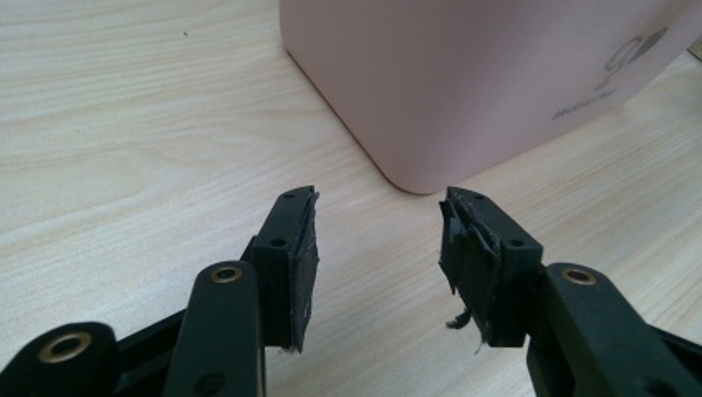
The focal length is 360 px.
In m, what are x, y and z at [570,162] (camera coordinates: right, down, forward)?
(0.126, -0.021, 0.205)

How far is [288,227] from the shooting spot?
0.082m

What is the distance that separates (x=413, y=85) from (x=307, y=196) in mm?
66

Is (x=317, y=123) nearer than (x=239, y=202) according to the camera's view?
No

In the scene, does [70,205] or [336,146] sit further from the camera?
[336,146]

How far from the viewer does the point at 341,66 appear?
0.564ft

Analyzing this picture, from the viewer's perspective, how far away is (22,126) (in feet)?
0.527

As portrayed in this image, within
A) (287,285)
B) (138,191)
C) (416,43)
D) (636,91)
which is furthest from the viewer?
(636,91)

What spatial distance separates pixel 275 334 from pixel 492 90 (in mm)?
104

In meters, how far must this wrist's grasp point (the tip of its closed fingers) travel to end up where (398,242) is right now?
0.048

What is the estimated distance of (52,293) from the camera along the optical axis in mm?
125

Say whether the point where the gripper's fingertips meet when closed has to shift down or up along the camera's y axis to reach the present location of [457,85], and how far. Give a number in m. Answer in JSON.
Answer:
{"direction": "up", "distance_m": 0.046}

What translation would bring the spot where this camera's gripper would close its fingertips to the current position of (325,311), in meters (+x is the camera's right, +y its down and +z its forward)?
(-0.019, 0.036, 0.023)

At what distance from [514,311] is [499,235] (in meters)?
0.017

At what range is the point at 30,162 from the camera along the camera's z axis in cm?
15.1

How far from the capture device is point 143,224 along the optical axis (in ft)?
0.474

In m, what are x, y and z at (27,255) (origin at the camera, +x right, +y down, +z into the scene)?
(-0.119, 0.021, 0.131)

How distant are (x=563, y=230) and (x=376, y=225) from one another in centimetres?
9.5

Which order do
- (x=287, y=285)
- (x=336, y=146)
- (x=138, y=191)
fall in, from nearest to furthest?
(x=287, y=285), (x=138, y=191), (x=336, y=146)

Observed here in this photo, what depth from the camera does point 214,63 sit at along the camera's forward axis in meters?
0.205

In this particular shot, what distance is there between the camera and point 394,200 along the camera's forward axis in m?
0.171

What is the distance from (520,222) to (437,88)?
8.7 cm

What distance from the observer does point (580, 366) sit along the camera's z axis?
0.178 ft

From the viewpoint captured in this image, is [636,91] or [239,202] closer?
[239,202]

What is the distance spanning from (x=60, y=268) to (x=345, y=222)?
4.28 inches

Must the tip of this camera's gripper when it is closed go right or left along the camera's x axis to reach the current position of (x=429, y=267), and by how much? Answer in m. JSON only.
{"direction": "right", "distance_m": 0.024}

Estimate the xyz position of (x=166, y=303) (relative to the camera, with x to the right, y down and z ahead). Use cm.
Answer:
(-6.7, 3.8, 12.9)
